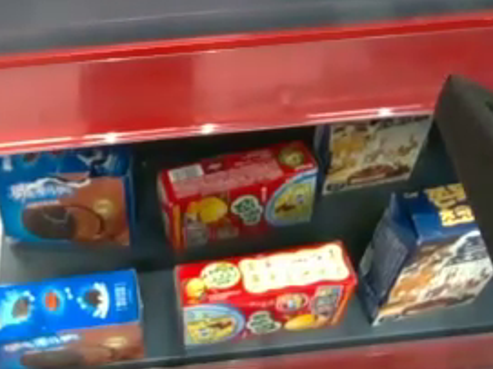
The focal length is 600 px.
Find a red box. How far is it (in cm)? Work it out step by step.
Location: (250, 297)
Endpoints: (183, 306), (355, 280)
Span in pixels = √((355 − 183)² + (306 − 280)²) = 174 px
Physical span ≈ 14.3 cm
Depth = focal length × physical span / span in pixels = 600 × 14.3 / 174 = 49.3 cm
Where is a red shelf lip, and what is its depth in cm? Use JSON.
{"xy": [432, 357], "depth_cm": 53.7}
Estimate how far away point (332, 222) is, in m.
0.604
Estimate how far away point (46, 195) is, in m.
0.564
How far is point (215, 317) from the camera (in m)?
0.494
